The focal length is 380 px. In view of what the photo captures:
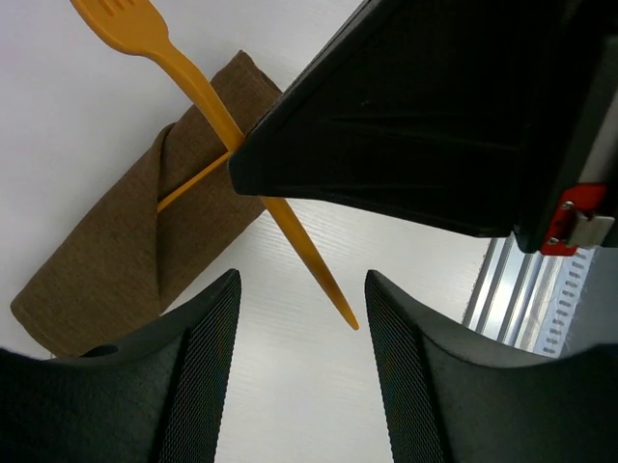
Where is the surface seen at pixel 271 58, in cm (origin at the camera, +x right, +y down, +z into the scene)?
(-3.2, -14.5, 31.3)

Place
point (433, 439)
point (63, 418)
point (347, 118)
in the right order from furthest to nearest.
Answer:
1. point (347, 118)
2. point (433, 439)
3. point (63, 418)

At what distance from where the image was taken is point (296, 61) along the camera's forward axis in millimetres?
318

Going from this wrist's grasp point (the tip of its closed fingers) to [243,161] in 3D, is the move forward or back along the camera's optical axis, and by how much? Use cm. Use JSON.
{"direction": "back", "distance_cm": 3.6}

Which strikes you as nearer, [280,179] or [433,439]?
[433,439]

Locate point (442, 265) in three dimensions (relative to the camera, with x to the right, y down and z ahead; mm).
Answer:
(131, 32, 373)

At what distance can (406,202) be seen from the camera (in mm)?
106

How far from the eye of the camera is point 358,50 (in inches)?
3.37

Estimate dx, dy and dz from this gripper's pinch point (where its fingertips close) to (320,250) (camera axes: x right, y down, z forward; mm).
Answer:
(12, -3, 189)

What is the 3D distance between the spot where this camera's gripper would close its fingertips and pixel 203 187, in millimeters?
163

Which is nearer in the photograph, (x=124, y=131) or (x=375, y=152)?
(x=375, y=152)

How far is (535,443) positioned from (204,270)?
289 mm

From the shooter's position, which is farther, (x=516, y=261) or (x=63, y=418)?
(x=516, y=261)

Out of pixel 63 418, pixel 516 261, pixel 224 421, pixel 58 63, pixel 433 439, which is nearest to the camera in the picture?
pixel 63 418

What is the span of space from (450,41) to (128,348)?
92 mm

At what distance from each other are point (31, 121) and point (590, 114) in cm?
33.2

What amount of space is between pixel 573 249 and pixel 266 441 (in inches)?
12.98

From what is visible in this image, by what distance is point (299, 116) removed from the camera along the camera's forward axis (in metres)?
0.10

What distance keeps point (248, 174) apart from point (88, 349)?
0.23 metres

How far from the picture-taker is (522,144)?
8.2 centimetres

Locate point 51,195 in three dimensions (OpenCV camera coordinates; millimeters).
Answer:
(-193, -29, 281)

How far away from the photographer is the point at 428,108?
0.09 metres

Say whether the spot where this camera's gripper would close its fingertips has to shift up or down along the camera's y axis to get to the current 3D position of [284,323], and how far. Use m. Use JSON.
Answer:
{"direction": "down", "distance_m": 0.062}

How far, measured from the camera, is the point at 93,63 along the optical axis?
0.919ft

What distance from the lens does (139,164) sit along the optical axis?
10.98 inches

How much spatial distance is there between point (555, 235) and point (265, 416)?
0.32 m

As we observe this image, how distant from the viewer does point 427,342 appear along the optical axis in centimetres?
8.0
